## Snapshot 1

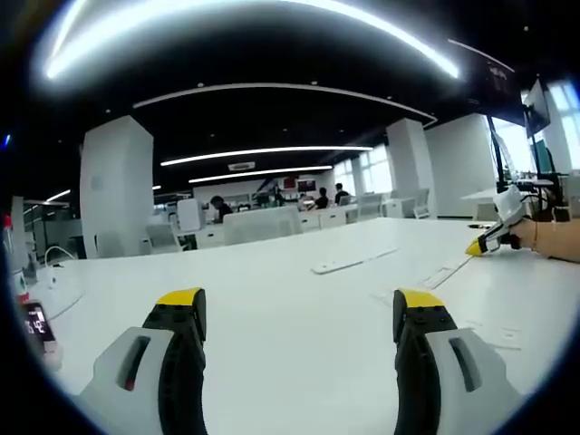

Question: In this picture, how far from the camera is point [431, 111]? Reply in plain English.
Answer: Point [431, 111] sits about 309 cm away.

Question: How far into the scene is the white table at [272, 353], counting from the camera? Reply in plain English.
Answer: Looks like 21 cm.

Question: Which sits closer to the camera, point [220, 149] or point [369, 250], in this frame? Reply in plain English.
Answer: The closer one is point [369, 250].

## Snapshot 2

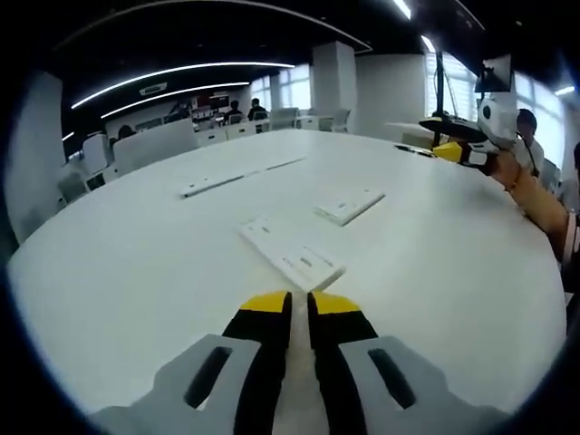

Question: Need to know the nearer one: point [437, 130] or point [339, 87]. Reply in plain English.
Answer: Looks like point [437, 130].

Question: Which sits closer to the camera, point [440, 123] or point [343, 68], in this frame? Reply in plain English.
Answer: Point [440, 123] is closer to the camera.

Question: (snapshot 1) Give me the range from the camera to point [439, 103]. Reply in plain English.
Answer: Somewhere near 269 cm.

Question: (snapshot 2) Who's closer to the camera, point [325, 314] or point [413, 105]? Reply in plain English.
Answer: Point [325, 314], by the look of it.

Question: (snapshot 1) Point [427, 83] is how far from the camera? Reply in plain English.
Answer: Around 218 cm.

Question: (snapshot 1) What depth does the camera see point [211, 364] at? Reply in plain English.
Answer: The depth is 19 cm.

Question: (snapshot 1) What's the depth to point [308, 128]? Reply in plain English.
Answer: Approximately 409 cm.

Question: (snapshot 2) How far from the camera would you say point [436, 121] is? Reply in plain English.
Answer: The camera is 27 cm from point [436, 121].

